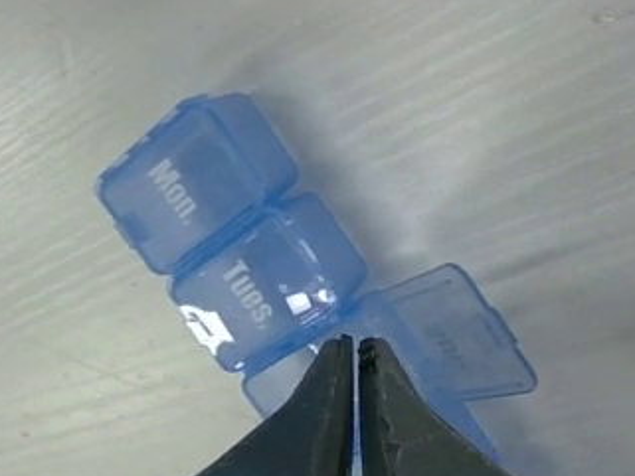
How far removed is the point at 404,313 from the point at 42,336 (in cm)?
12.0

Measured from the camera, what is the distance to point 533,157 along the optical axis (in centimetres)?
16.2

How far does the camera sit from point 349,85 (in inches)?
6.86

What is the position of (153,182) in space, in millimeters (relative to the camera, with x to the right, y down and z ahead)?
(-36, -12, 175)

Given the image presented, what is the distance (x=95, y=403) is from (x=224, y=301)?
83 mm

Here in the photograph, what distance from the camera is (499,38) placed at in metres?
0.158

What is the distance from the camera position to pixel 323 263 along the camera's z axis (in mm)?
167

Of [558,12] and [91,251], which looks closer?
[558,12]

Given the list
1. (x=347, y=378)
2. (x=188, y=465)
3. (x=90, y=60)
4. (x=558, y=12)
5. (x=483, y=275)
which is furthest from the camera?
(x=188, y=465)

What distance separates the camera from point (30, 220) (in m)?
0.225

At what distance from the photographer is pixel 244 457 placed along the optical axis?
0.293ft

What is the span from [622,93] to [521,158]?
0.079 feet

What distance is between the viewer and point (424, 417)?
10.2 centimetres

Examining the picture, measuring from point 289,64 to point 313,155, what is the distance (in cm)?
2.1

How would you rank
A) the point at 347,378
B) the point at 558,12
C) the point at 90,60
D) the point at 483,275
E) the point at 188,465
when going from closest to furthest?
the point at 347,378
the point at 558,12
the point at 483,275
the point at 90,60
the point at 188,465

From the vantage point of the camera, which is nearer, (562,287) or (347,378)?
(347,378)

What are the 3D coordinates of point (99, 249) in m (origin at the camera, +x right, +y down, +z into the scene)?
(-0.060, 0.003, 0.218)

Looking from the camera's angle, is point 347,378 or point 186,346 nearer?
point 347,378

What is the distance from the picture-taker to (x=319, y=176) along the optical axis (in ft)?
0.603

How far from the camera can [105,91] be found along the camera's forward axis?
0.660 ft

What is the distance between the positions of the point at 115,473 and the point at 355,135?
13.7 cm

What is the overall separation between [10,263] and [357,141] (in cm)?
11.8

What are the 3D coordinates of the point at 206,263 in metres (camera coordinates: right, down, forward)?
(-0.025, 0.006, 0.176)
